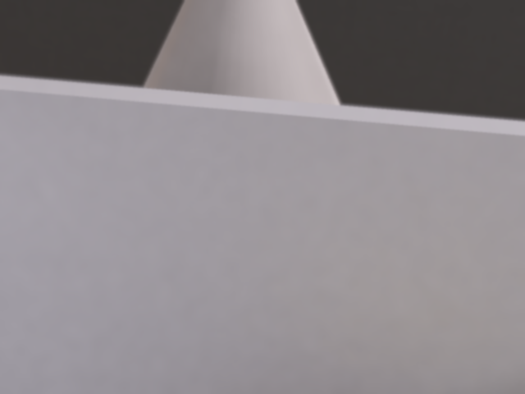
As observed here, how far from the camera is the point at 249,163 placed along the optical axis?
371mm

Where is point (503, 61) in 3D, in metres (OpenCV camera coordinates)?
(0.143, -0.080, 0.686)

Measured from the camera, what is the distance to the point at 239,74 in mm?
383

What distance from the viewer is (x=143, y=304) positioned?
41.3 centimetres

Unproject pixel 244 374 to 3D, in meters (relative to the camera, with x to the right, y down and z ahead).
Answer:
(-0.007, 0.066, 0.428)

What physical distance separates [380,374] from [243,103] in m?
0.12

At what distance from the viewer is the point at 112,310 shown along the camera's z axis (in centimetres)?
41.7

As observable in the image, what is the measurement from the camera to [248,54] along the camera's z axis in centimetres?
38.2

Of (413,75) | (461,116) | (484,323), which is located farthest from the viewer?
(413,75)

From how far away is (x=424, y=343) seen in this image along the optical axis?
0.41 m

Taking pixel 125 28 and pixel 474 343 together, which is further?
pixel 125 28

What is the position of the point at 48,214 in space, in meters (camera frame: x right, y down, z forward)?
(-0.073, 0.006, 0.394)

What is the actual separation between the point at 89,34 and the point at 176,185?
0.41 meters

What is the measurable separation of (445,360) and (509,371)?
0.02 metres

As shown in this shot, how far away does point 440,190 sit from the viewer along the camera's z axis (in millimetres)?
369

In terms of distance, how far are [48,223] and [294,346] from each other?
9.8 cm

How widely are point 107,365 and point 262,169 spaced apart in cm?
11.1

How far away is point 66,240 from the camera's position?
40.0 cm

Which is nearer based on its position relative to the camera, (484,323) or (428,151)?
(428,151)

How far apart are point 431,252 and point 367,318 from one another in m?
0.04

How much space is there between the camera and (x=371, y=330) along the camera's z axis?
0.41 m

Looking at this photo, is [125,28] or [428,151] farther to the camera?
[125,28]

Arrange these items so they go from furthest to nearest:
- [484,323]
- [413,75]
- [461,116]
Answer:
[413,75], [484,323], [461,116]
